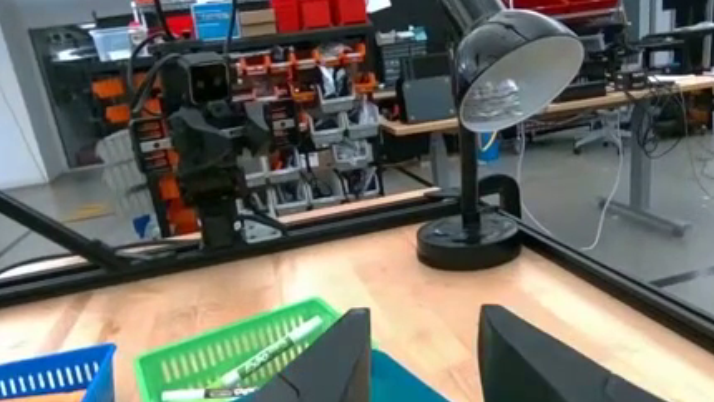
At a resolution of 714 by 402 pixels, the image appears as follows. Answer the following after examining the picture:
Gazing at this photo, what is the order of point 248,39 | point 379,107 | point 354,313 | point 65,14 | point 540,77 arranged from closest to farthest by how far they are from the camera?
point 354,313 < point 540,77 < point 248,39 < point 379,107 < point 65,14

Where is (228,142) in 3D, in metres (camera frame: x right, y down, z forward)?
(-0.124, -0.056, 0.529)

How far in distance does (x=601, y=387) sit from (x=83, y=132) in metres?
6.021

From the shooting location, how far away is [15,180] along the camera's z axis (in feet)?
16.924

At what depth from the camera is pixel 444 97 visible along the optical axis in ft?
7.964

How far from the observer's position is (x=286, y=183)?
2378mm

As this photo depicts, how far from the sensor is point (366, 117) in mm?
2351

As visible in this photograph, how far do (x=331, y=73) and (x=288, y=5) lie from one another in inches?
12.54

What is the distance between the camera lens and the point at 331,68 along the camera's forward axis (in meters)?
2.282

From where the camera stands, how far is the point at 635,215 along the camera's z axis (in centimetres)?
294.4

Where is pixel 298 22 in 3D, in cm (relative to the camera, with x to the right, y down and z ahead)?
(-24.0, -72.8, 226.5)

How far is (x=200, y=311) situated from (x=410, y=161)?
12.023 ft

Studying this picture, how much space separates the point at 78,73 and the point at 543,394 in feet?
19.691

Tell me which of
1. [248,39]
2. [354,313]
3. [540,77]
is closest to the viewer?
[354,313]

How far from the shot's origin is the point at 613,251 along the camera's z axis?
2.609 metres

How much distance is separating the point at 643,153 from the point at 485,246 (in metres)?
2.655

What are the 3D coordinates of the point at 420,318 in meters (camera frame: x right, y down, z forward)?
(0.062, 0.113, 0.513)

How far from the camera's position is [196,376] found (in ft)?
1.409

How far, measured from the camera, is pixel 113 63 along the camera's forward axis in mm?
2577

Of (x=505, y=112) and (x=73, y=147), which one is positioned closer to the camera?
(x=505, y=112)

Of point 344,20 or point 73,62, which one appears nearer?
point 344,20

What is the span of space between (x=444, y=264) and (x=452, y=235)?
0.043m

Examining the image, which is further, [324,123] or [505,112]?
[324,123]
